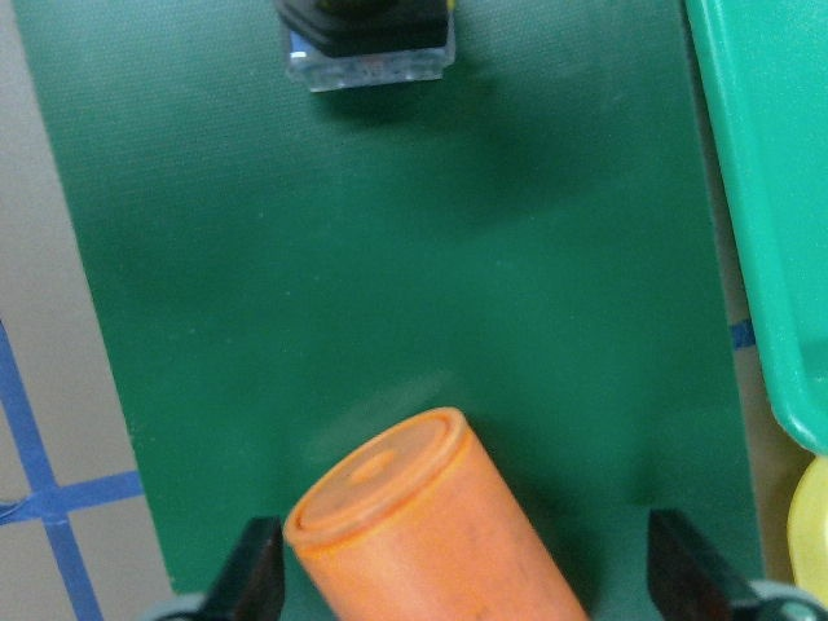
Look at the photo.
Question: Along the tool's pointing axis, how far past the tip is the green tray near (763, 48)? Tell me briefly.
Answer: Looks like 2 inches.

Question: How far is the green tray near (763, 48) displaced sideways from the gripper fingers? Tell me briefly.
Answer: 4 inches right.

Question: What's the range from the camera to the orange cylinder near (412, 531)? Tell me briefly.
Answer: It's 5 inches away.

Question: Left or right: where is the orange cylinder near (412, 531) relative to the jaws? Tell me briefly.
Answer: Left.

